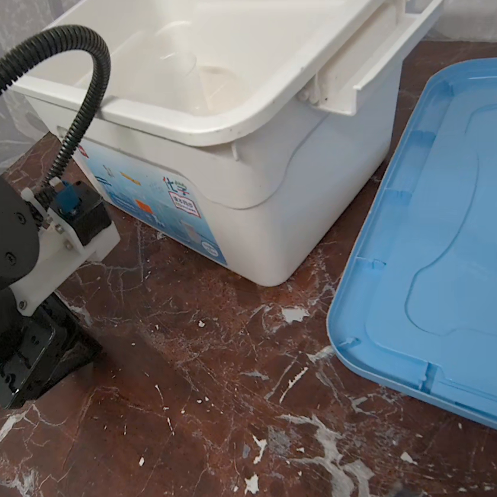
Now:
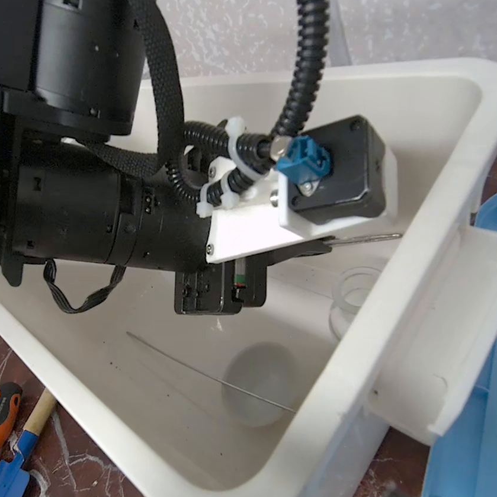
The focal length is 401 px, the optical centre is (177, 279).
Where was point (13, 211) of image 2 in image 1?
moved
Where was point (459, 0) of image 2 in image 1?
out of view
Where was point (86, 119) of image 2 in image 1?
moved
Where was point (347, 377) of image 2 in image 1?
[307, 55]
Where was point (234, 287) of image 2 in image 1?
moved
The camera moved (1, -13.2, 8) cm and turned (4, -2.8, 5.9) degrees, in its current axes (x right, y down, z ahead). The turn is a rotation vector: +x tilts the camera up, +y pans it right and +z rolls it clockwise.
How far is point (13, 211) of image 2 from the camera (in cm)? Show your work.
Match in image 1: it moved, so can't triangulate
Depth by eye ≈ 18.5 cm
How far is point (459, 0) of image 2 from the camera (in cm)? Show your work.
Match in image 1: out of view, so can't triangulate
Depth by eye ≈ 34.6 cm
